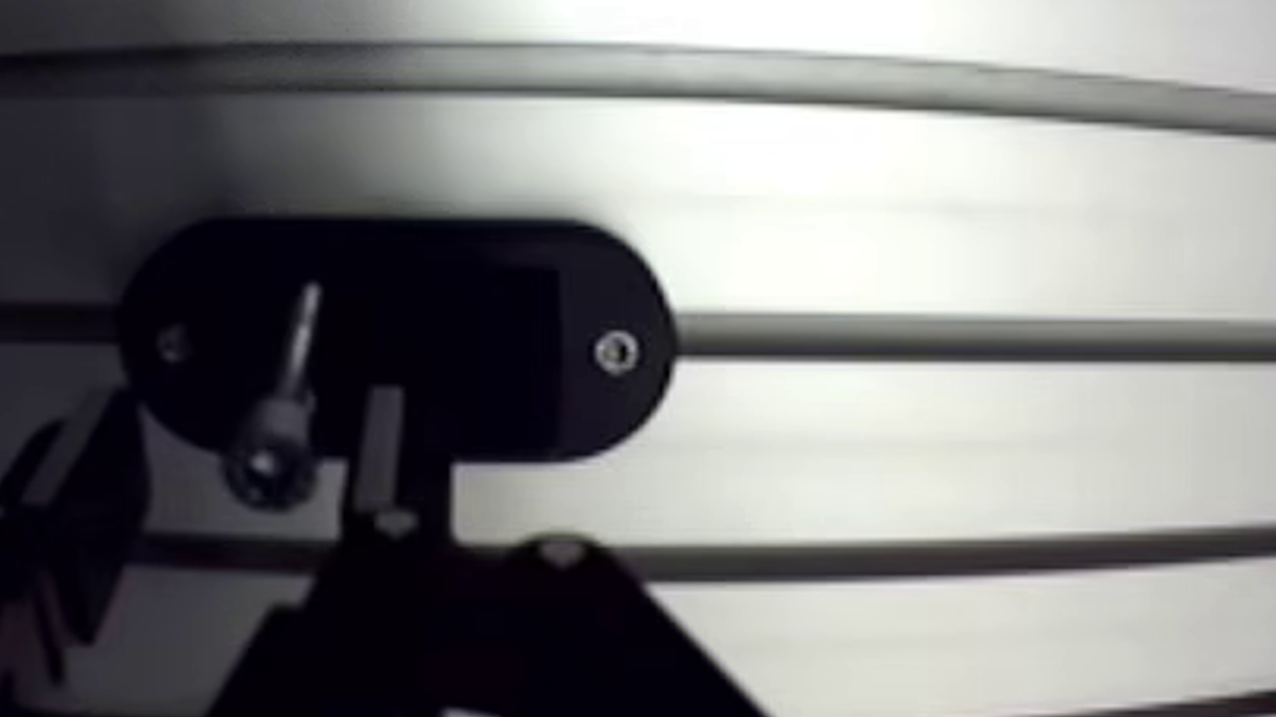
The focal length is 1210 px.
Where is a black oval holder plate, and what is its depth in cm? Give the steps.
Location: (469, 306)
Endpoints: (117, 336), (677, 343)
Span in pixels = sqrt((677 - 117)^2 + (343 - 336)^2) = 560 px
Physical span: about 10.4 cm
Depth = focal length * physical span / span in pixels = 1210 * 10.4 / 560 = 22.5 cm
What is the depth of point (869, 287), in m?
0.223
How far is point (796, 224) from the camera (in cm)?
22.0
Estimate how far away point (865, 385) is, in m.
0.230
